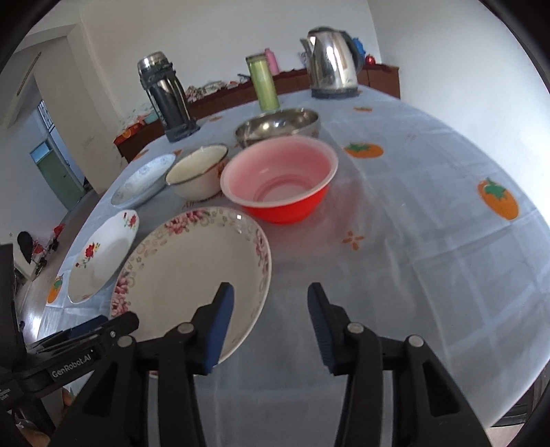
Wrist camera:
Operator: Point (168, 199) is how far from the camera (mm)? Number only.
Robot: 331
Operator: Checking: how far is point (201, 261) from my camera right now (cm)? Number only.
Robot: 20.6
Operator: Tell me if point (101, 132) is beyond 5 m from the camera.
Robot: No
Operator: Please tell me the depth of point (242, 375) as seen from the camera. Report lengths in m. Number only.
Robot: 0.128
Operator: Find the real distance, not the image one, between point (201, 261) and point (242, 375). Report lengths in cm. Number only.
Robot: 11.9
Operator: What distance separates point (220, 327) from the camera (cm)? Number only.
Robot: 8.1
